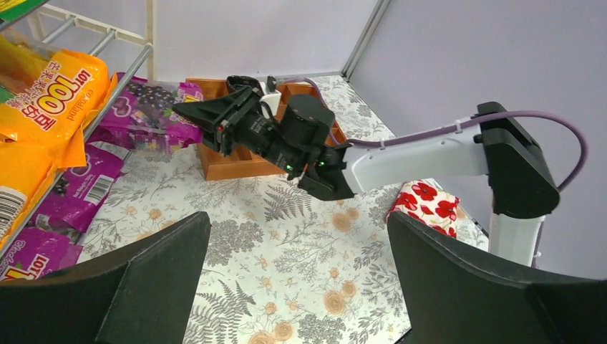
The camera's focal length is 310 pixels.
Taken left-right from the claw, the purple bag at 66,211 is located 31.1 centimetres left.
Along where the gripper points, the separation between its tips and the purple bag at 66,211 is 13.7 centimetres.
